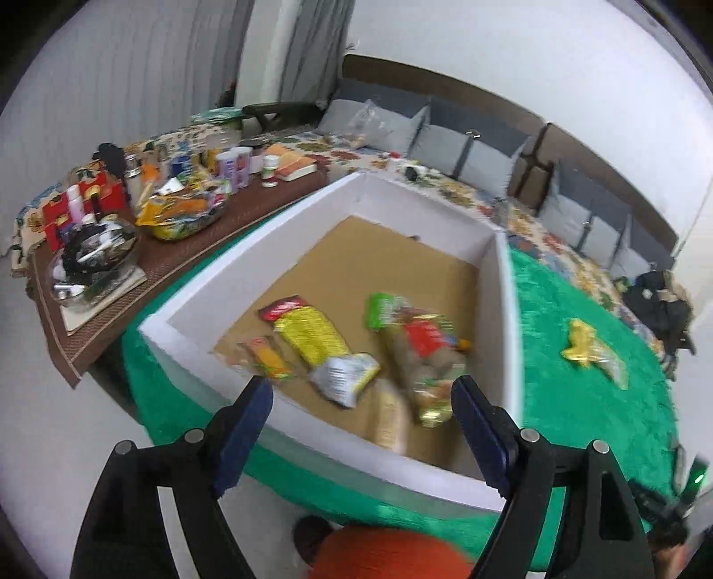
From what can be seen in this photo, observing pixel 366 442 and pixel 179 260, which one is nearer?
pixel 366 442

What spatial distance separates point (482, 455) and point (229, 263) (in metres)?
0.264

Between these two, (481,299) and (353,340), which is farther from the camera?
(481,299)

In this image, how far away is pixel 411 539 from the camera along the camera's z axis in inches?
7.07

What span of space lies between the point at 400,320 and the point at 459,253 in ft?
0.901

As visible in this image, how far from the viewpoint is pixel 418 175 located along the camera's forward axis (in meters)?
1.060

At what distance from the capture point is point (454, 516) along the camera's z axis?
0.185 metres

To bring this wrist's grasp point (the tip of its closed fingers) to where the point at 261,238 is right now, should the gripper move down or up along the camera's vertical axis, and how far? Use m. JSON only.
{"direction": "up", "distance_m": 0.112}

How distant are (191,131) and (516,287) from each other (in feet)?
4.284

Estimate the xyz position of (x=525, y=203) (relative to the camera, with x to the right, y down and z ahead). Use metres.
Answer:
(0.944, -0.587, 1.284)

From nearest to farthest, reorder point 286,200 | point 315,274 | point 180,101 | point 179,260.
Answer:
1. point 315,274
2. point 179,260
3. point 286,200
4. point 180,101

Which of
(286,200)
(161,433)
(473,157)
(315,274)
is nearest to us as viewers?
(161,433)

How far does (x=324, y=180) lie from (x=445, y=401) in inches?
34.73

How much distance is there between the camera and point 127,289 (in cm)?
38.3

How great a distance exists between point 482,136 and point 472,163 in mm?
171

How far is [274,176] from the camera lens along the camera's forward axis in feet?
2.581

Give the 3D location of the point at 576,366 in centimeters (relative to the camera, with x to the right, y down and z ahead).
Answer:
(42.3, 11.8, 40.4)

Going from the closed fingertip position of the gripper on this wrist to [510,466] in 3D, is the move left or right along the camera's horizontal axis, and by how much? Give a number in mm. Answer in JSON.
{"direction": "right", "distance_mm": 44}

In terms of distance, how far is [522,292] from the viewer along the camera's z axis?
526 millimetres

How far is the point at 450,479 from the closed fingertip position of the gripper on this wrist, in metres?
0.110

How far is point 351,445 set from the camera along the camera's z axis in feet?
0.540

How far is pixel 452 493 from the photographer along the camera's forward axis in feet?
0.490

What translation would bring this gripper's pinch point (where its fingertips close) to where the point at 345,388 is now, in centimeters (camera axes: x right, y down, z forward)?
(-1.3, 4.3, 12.4)

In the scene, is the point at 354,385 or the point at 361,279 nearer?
the point at 354,385

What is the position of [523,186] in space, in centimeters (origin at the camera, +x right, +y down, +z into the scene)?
(93.5, -68.3, 125.5)

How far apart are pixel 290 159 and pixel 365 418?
90.0 cm

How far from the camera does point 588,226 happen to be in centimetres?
104.9
